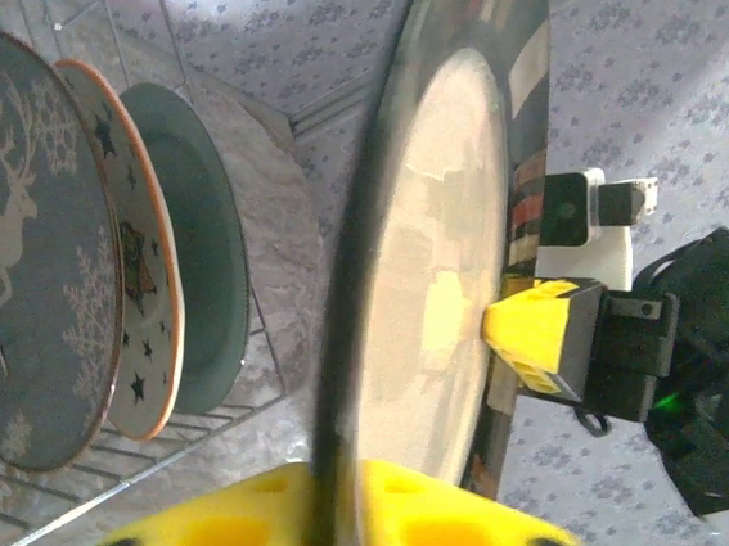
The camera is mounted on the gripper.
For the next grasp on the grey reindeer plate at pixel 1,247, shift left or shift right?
Left.

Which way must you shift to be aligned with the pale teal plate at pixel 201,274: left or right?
Left.

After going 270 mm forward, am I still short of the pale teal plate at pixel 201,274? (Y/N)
N.

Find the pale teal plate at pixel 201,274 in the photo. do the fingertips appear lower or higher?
Lower.

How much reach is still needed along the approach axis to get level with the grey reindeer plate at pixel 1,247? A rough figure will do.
About 7 in.

